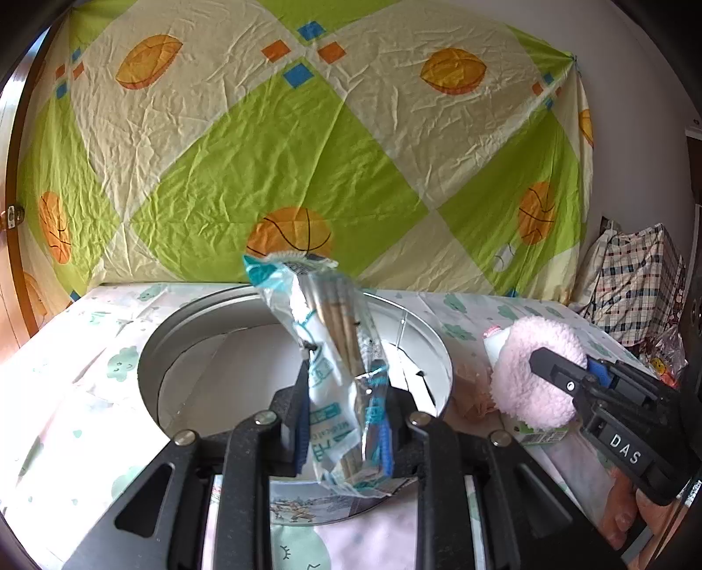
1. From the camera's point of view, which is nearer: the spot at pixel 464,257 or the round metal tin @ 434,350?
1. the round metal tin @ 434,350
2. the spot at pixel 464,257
1. the round metal tin @ 434,350
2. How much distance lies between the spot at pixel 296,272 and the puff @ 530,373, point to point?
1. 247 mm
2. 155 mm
2. 155 mm
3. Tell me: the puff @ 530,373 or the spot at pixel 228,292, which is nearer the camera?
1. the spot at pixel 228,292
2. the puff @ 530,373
2. the puff @ 530,373
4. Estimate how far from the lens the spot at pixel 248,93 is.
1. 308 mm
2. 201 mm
1. 308 mm
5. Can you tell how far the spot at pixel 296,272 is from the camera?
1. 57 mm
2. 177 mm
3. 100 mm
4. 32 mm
3. 100 mm
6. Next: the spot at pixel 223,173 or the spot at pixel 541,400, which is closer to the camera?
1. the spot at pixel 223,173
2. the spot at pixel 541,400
2. the spot at pixel 541,400
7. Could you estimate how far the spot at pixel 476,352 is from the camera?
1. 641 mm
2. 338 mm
2. 338 mm
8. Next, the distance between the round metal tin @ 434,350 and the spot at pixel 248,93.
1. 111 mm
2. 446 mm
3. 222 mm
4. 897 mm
2. 446 mm
